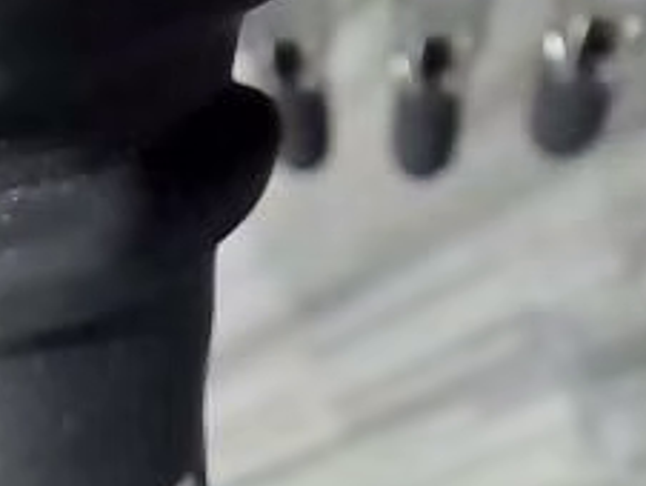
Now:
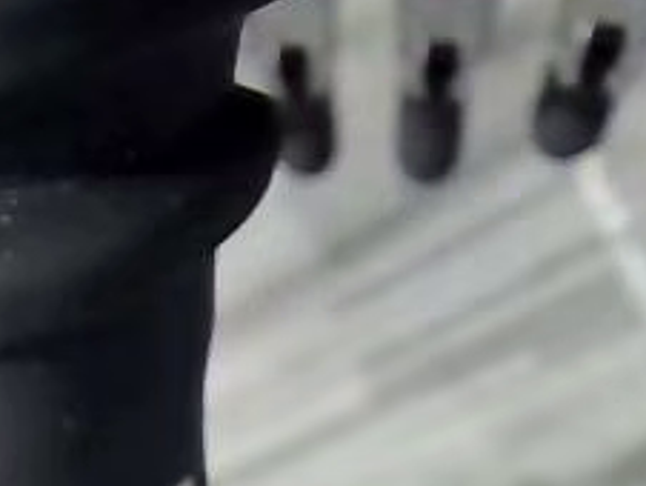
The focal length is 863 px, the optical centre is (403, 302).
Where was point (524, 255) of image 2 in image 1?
[462, 323]
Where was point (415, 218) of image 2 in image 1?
[370, 284]
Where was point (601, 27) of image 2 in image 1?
on the gripper
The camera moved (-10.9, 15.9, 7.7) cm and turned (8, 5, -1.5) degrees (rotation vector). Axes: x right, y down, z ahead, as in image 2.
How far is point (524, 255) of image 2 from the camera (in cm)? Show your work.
Same point in image 1: (462, 323)
Lens distortion: small
With the camera's turn undone = (462, 323) rotated by (-8, -5, 1.5) degrees = (385, 445)
Disparity in y = 445 - 255 = 190 px
Pixels from centre = 445 - 302 = 143 px
Depth = (focal length * move down - pixels from centre * move ahead) / disparity = (863 * 15.9 - 143 * 7.7) / 190 = (13721.7 - 1101.1) / 190 = 12620.6 / 190 = 66.4 cm
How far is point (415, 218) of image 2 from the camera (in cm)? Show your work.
Same point in image 1: (370, 284)
Lens distortion: small
With the camera's turn undone = (370, 284) rotated by (-8, -5, 1.5) degrees = (292, 403)
Disparity in y = 403 - 218 = 185 px
Pixels from centre = 403 - 302 = 101 px
Depth = (focal length * move down - pixels from centre * move ahead) / disparity = (863 * 15.9 - 101 * 7.7) / 185 = (13721.7 - 777.7) / 185 = 12944 / 185 = 70.0 cm
